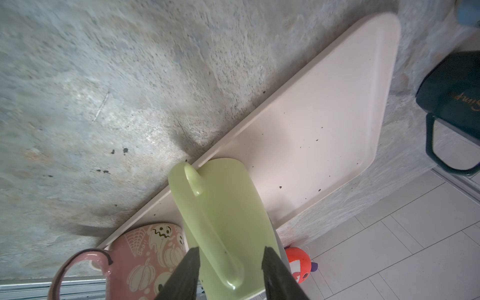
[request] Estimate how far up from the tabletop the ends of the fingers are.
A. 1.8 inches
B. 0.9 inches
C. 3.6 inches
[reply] C. 3.6 inches
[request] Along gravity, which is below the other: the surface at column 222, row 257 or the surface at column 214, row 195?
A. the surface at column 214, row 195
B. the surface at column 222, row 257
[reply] A. the surface at column 214, row 195
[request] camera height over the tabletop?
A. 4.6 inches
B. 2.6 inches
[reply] A. 4.6 inches
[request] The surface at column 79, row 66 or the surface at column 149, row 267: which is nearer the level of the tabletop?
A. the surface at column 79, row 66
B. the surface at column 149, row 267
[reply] A. the surface at column 79, row 66
